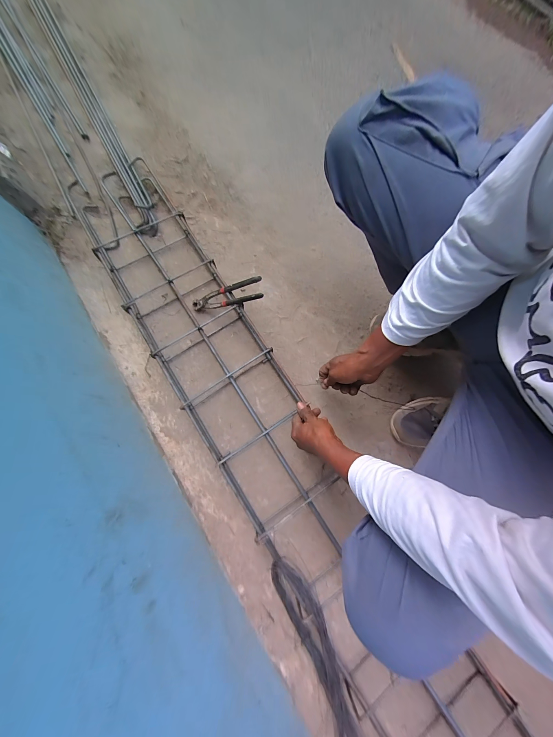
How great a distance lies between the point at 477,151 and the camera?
0.34 meters

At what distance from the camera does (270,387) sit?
0.66 m

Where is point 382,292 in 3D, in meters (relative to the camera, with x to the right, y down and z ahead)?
(0.281, -0.203, 0.694)

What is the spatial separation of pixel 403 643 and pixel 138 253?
0.95m

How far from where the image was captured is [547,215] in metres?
0.24

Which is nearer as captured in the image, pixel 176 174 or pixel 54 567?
pixel 54 567

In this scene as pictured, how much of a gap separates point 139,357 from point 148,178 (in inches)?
21.62

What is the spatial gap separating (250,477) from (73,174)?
101.1cm

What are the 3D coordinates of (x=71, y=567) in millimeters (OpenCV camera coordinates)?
(-230, 224, 293)

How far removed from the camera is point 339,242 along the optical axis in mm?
732

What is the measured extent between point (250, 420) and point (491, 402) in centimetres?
47.2

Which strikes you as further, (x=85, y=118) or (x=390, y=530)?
(x=85, y=118)

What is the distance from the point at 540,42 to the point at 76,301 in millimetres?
1607

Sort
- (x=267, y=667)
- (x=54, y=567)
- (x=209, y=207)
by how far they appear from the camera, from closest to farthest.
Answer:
(x=54, y=567)
(x=267, y=667)
(x=209, y=207)

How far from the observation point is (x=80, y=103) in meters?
0.84

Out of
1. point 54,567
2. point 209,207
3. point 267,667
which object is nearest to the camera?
point 54,567

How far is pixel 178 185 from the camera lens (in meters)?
0.81

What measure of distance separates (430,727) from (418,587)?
19.78 inches

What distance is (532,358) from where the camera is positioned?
0.897ft

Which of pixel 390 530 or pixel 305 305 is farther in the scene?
pixel 305 305

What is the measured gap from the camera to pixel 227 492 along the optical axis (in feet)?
1.97

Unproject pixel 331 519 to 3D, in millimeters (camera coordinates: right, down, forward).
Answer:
(125, 346, 597)

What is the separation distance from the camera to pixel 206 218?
78.8 cm
